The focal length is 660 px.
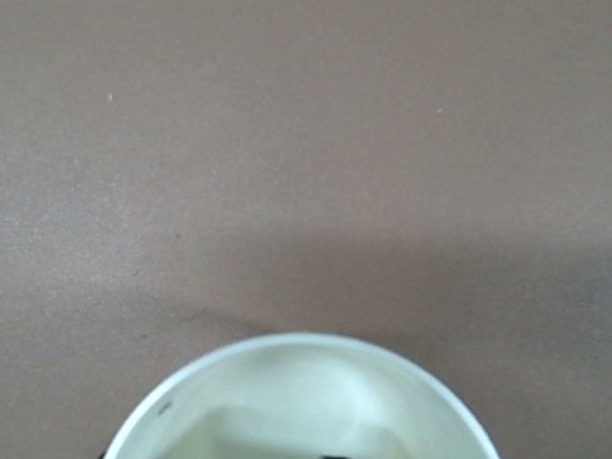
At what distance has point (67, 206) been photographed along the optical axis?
19.8 cm

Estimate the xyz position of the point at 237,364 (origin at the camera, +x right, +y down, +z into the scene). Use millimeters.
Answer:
(-19, 37, 178)

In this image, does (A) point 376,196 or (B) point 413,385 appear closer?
(B) point 413,385

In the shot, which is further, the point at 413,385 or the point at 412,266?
the point at 412,266

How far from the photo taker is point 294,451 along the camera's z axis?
181 mm

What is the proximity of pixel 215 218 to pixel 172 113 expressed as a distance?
0.04m

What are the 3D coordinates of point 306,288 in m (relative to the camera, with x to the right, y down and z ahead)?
(0.000, 0.018, 0.198)

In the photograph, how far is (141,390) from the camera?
0.20 metres

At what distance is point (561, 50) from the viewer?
8.02 inches

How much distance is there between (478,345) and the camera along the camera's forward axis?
0.650 ft

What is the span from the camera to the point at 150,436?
0.15m

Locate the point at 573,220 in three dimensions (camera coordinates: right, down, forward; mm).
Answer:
(79, -3, 201)

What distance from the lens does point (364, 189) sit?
0.20 m

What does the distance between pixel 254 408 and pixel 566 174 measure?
4.53 inches

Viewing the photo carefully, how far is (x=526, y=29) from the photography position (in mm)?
204

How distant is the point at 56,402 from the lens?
19.5 cm

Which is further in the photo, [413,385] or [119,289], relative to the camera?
[119,289]

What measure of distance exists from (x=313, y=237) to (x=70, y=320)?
78 millimetres

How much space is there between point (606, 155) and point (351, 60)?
0.08m

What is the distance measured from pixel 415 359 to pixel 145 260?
8.7cm

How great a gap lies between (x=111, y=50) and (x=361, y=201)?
8.9cm
